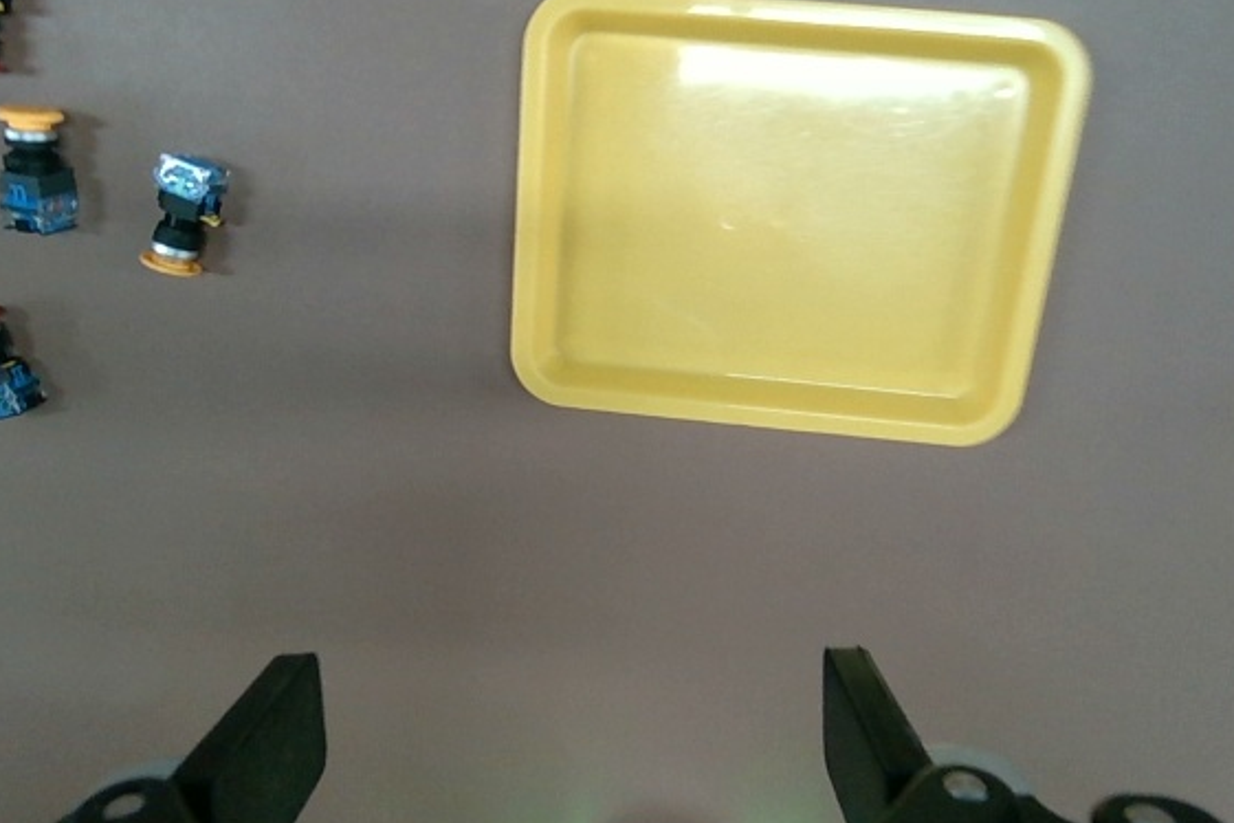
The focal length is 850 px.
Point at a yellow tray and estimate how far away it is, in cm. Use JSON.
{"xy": [757, 401], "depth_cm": 56.7}
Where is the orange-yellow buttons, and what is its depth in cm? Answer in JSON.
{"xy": [25, 166], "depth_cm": 55.0}
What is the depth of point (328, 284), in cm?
58.9
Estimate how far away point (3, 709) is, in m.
0.712
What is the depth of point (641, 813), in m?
0.684
